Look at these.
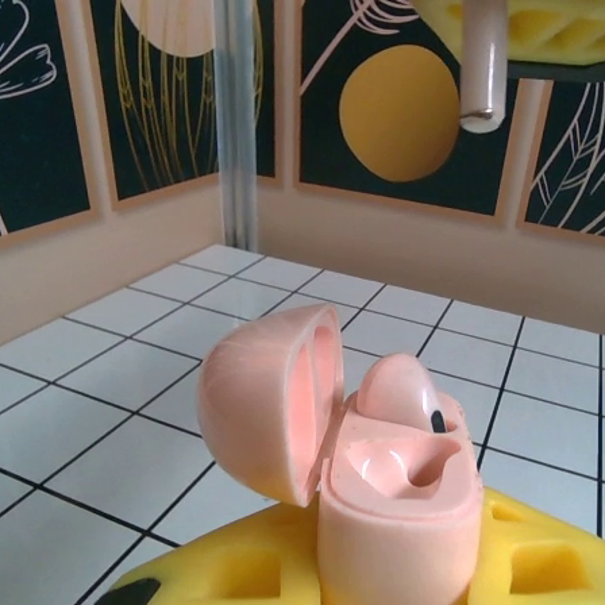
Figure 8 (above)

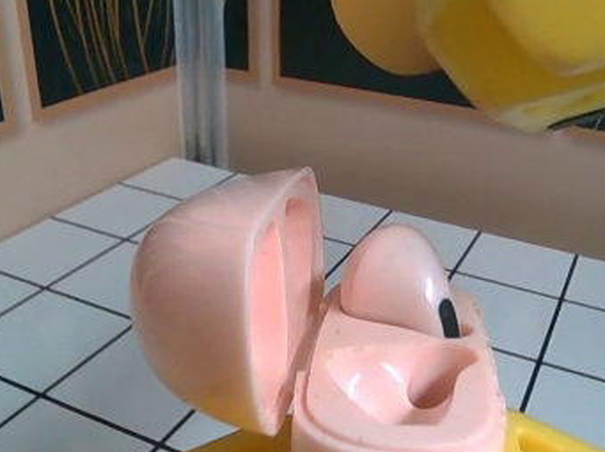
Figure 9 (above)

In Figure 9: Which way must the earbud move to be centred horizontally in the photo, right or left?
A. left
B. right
A. left
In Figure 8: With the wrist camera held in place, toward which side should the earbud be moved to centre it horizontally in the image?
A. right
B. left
B. left
